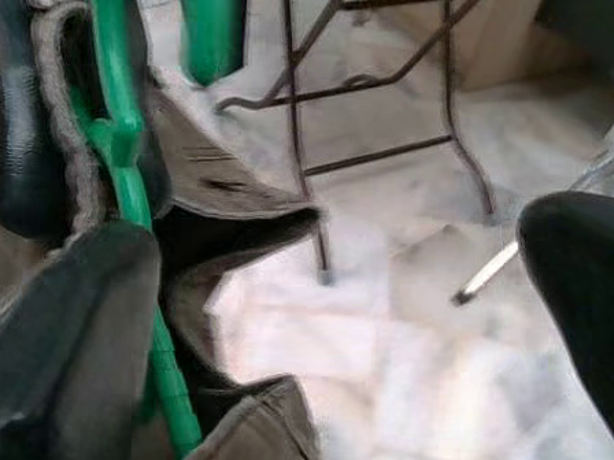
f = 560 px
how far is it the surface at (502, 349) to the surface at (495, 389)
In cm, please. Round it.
I get 9 centimeters.
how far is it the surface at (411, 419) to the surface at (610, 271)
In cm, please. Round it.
I get 91 centimeters.
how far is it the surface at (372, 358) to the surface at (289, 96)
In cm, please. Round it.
I get 54 centimeters.
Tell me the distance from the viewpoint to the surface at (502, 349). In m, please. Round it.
Around 1.05 meters.
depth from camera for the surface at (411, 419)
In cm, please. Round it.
About 93 centimeters from the camera.
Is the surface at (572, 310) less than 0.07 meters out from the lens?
no
